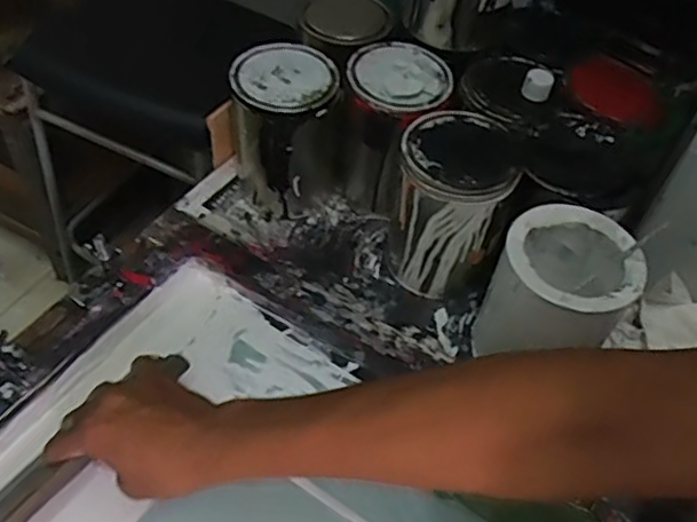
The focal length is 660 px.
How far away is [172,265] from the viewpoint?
24.80 inches

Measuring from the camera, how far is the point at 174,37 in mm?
1137

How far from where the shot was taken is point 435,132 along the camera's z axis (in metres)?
0.593

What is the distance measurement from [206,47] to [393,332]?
0.750m

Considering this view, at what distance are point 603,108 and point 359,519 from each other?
0.458 metres

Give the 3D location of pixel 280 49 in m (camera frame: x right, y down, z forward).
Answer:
(-0.068, -0.214, 0.670)

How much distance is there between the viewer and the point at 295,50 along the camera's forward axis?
0.670m

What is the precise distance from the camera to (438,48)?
0.684 metres

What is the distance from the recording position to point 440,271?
63.9 cm

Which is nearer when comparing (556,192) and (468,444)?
(468,444)

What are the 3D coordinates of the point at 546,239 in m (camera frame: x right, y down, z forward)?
(0.181, -0.019, 0.606)

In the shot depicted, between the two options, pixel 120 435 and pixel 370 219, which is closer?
pixel 120 435

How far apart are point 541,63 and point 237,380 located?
1.425 feet

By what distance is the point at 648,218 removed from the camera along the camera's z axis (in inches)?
23.43

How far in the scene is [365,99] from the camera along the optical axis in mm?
634

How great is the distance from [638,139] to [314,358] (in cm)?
37.3

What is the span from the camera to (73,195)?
125.8 centimetres

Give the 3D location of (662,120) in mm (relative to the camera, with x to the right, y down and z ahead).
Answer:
(308, -138, 650)

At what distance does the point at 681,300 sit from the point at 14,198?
1.480 m

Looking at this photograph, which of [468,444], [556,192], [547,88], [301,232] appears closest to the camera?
[468,444]

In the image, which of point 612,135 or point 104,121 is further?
point 104,121

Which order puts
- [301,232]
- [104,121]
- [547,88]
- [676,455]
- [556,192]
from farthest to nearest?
[104,121]
[301,232]
[547,88]
[556,192]
[676,455]

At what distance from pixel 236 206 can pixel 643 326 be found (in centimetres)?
43.4
